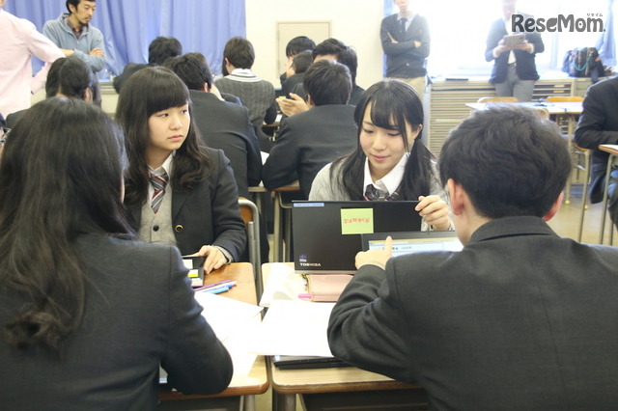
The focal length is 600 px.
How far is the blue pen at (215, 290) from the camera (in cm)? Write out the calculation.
Edge pixels: (202, 291), (229, 287)
Real span across the view ≈ 8.1 cm
Span in pixels = sqrt((229 - 202)^2 + (291 - 287)^2) = 27 px
Depth = focal length * real span / span in pixels = 600 * 8.1 / 27 = 180.0 cm
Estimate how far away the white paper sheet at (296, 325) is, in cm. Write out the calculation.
Edge pixels: (251, 331), (327, 334)
Real span across the view ≈ 18.9 cm
Span in pixels = sqrt((327 - 251)^2 + (334 - 331)^2) = 76 px
Depth = focal length * real span / span in pixels = 600 * 18.9 / 76 = 149.2 cm
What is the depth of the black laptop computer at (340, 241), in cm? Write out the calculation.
Edge pixels: (291, 229), (421, 229)
Real span across the view ≈ 37.2 cm
Span in pixels = 421 - 291 = 130 px
Depth = focal length * real span / span in pixels = 600 * 37.2 / 130 = 171.7 cm
